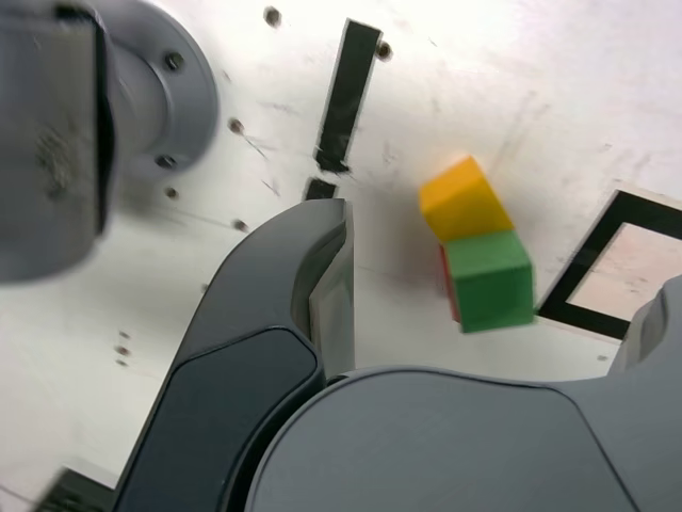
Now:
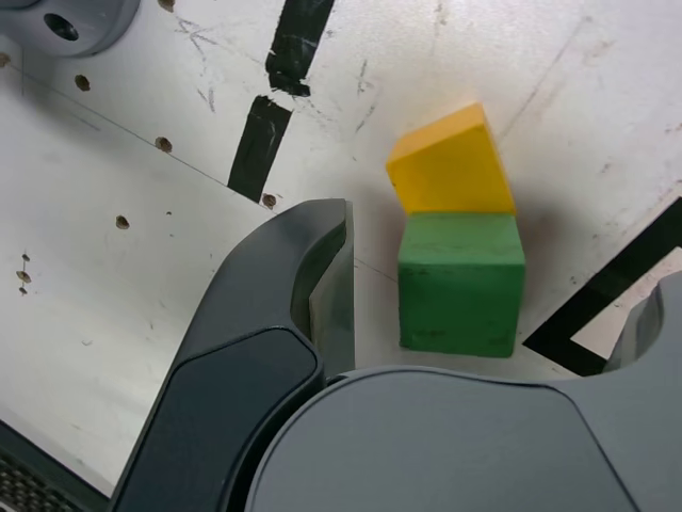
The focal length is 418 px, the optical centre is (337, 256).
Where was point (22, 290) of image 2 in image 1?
[121, 362]
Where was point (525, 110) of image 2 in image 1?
[503, 154]
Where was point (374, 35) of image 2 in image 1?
[391, 125]
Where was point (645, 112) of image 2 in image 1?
[581, 142]
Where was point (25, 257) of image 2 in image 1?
[123, 335]
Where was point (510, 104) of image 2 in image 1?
[492, 152]
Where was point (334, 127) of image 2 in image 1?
[370, 190]
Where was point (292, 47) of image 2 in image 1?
[332, 142]
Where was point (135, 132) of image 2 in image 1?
[216, 221]
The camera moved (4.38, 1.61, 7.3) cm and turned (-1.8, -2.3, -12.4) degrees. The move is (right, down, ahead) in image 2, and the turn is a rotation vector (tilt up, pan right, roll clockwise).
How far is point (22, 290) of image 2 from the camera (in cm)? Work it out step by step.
In image 1: (121, 362)
Lens distortion: small
Corrected for the turn = (121, 362) rotated by (1.8, 2.3, 12.4) degrees = (127, 301)
Shift in x = 127 − 22 = 105 px
Pixels from centre = 127 − 337 = -210 px
Depth = (focal length × move right − pixels from centre × move ahead) / shift = (418 × 4.38 − (-210) × 7.3) / 105 = (1830.84 − (-1533)) / 105 = 3363.84 / 105 = 32.0 cm
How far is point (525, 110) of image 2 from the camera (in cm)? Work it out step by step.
In image 1: (503, 154)
Lens distortion: small
Corrected for the turn = (503, 154) rotated by (1.8, 2.3, 12.4) degrees = (544, 179)
Shift in y = 179 − 110 = 69 px
Pixels from centre = 179 − 256 = -77 px
Depth = (focal length × move down − pixels from centre × move ahead) / shift = (418 × 1.61 − (-77) × 7.3) / 69 = (672.98 − (-562.1)) / 69 = 1235.08 / 69 = 17.9 cm
